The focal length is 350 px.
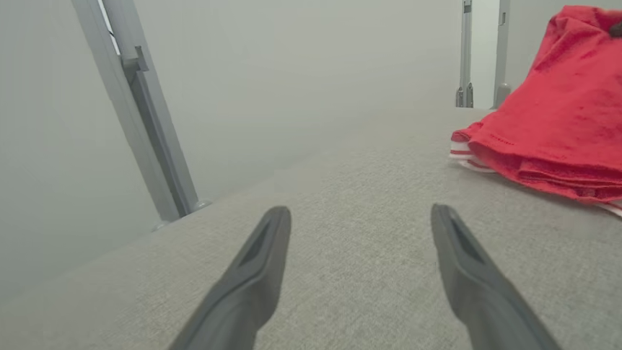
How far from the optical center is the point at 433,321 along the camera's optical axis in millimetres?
159

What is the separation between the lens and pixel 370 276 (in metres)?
0.197

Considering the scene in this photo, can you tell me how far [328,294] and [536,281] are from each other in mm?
111

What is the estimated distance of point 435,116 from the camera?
0.490 meters

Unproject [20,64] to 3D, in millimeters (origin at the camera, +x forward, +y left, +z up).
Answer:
(464, 339, 130)

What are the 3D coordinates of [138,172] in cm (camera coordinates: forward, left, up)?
(58.1, 25.8, 0.3)

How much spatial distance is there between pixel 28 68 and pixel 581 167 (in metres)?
0.592

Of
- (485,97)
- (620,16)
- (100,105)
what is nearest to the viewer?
(620,16)

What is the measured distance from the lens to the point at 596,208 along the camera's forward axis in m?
0.215

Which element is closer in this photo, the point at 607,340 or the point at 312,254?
the point at 607,340

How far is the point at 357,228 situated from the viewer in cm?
24.5

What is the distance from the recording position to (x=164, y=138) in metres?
0.602

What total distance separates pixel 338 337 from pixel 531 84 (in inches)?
10.75

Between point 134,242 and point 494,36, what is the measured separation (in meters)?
1.170

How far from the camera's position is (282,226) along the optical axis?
97mm

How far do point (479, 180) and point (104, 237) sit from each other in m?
0.533

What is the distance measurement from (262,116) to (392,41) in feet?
1.404

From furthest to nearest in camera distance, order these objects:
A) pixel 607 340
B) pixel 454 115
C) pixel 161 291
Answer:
pixel 454 115 > pixel 161 291 > pixel 607 340

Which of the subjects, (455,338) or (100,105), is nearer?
(455,338)

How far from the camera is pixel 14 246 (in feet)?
1.612

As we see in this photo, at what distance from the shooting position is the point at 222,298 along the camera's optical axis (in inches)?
2.88

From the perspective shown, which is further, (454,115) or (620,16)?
(454,115)

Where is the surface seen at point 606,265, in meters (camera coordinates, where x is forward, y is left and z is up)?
(0.168, -0.161, -0.050)
